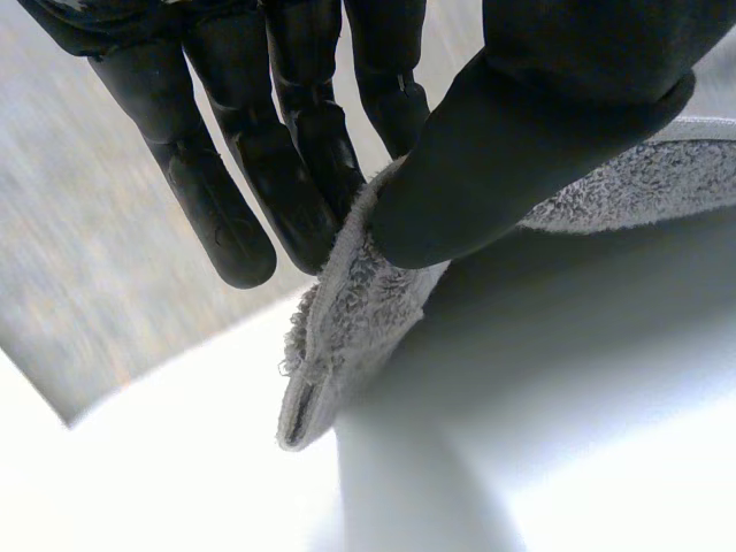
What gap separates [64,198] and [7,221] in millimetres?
66

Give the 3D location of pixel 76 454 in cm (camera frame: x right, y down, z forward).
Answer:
(-33.5, 20.1, 51.2)

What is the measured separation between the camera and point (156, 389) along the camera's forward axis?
58.1 centimetres

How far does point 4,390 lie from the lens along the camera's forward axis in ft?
1.75

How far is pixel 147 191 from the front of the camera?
0.54m

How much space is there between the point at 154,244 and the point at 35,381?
0.22 meters

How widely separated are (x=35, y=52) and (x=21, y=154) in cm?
11.1

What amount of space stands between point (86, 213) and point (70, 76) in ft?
0.49

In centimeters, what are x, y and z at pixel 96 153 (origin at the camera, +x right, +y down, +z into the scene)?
(-31.6, -14.6, 51.8)

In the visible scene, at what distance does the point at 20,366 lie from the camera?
0.54m

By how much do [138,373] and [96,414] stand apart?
2.87 inches

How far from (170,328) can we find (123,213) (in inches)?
6.05

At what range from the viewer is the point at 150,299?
1.860ft

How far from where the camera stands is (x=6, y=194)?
504 millimetres

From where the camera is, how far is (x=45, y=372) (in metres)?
0.55

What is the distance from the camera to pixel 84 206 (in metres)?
0.53

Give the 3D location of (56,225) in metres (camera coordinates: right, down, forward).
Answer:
(-0.365, -0.063, 0.523)

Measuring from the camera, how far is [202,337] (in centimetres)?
59.3
